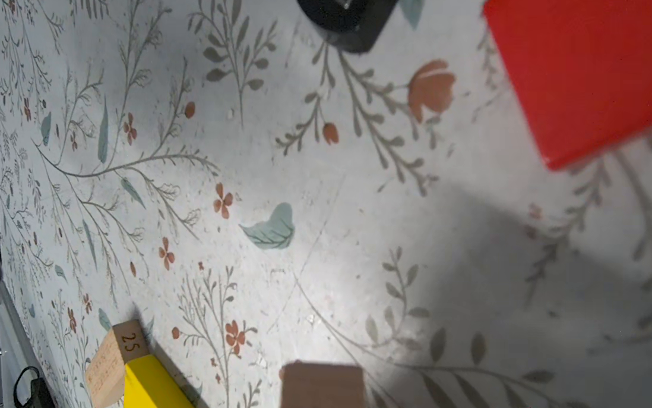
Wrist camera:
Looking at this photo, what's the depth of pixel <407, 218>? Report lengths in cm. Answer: 9.9
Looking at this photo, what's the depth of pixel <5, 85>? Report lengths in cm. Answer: 36.9
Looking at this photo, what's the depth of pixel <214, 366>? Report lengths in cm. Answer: 16.5
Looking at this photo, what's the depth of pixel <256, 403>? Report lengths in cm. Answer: 14.6
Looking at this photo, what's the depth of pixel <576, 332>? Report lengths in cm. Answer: 7.5
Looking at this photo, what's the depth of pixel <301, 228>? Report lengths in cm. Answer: 12.4
